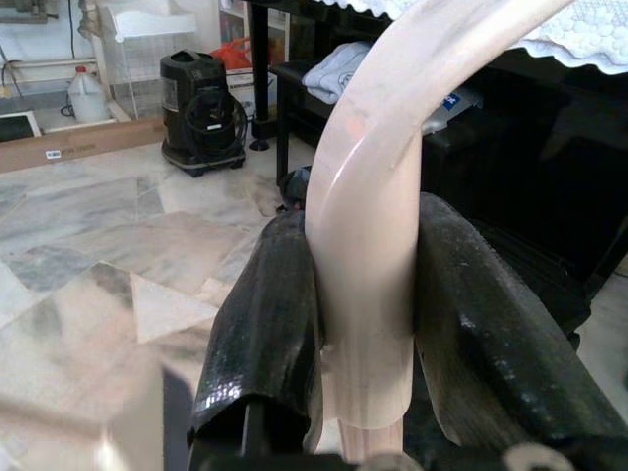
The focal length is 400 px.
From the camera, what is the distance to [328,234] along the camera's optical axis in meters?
0.07

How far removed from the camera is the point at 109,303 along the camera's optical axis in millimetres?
1005

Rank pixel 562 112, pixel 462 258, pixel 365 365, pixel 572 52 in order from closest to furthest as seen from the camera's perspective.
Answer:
1. pixel 462 258
2. pixel 365 365
3. pixel 572 52
4. pixel 562 112

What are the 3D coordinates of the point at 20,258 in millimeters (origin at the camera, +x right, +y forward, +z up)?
(-815, 1112, -63)

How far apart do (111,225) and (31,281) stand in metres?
0.27

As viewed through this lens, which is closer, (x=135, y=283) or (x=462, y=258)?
(x=462, y=258)

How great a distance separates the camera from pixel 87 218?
126.5 centimetres

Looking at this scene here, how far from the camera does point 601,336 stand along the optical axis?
3.318ft

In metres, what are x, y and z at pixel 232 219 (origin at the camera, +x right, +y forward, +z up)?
(-0.265, 1.300, 0.052)

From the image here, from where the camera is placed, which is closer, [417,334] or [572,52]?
[417,334]

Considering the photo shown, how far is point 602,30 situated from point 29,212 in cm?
152.9

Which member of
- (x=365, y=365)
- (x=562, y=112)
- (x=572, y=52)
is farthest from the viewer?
(x=562, y=112)

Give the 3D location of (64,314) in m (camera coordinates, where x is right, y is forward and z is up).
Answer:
(-0.605, 0.975, -0.193)

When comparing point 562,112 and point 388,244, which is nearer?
point 388,244

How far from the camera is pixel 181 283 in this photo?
1073mm

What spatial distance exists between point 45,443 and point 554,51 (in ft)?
3.87

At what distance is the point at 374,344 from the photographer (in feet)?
0.27

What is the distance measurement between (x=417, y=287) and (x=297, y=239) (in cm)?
2.4

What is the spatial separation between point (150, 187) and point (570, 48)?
1.26 m

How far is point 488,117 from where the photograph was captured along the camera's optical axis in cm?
91.2

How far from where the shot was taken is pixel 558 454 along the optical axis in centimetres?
6.9

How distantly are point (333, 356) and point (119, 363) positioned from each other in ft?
3.10

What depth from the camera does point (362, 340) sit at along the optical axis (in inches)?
3.21
